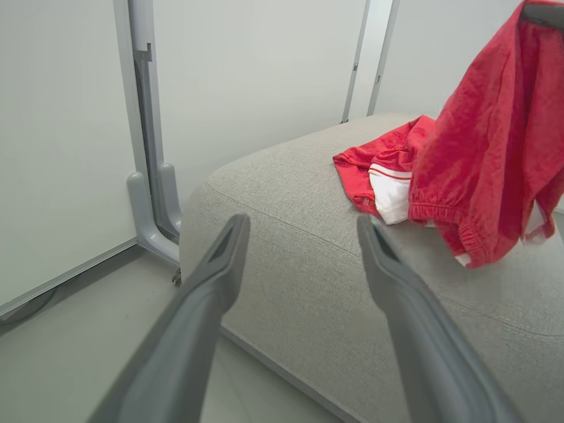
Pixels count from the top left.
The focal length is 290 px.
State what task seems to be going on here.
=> Someone or something seems to be handling a piece of clothing, perhaps to spread it out or fold it.
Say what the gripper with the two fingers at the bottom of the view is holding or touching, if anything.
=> Its two fingers are open and don't appear to be holding or touching anything.
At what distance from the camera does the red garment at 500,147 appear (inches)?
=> 8.7
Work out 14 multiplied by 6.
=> 14 multiplied by 6 is 84.
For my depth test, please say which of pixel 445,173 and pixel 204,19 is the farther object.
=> pixel 204,19
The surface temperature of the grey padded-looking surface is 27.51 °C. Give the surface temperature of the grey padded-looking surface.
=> The surface temperature is 27.51 °C.
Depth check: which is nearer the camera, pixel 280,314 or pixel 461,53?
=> pixel 280,314
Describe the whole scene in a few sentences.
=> A red garment with white parts lies on a grey, fabric-like rounded surface, with part of it lifted up at the right by a dark object at the edge of the view. Two grey gripper fingers reach in from the bottom of the photo. White panels with metal frames stand in the background above a pale floor.
